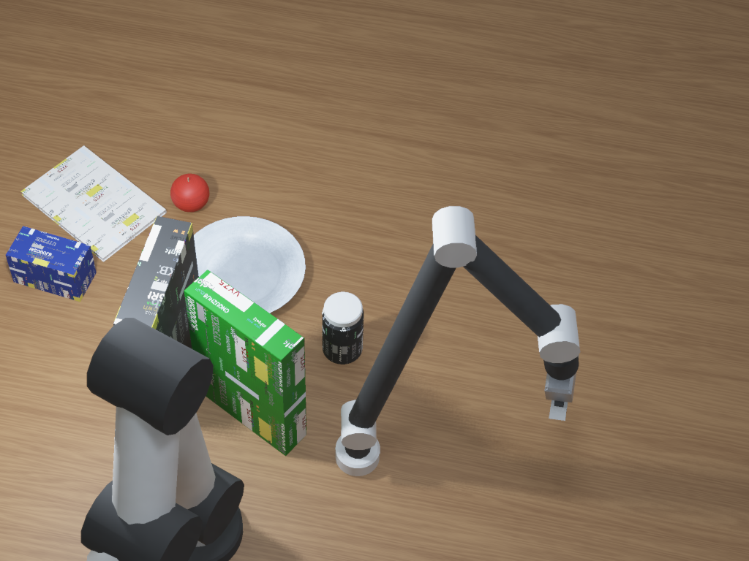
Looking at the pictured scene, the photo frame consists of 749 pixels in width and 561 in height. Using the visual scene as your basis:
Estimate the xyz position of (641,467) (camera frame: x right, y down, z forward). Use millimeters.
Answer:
(436, 306, 2371)

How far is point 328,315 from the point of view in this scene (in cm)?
237.4

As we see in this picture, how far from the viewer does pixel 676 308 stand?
255.7 centimetres

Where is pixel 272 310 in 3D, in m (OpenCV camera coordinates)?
(-0.176, 0.051, 2.502)

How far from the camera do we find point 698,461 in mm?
2380

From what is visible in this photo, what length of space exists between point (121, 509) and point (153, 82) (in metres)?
1.19

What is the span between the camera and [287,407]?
2251 millimetres

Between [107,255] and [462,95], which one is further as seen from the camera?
[462,95]

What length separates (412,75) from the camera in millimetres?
2867

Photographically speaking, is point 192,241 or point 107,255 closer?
point 192,241

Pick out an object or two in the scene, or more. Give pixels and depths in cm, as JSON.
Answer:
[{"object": "jar", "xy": [342, 328], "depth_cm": 237.9}, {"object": "plate", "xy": [252, 258], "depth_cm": 259.0}]

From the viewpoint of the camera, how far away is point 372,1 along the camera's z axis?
2.98 meters

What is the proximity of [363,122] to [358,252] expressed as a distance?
313 millimetres

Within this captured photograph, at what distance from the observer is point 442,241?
1.85m

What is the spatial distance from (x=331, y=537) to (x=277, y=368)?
31.3cm

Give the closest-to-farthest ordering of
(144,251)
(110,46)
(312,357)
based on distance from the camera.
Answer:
1. (144,251)
2. (312,357)
3. (110,46)

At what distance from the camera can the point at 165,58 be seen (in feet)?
9.43

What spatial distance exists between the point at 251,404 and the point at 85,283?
0.42 metres
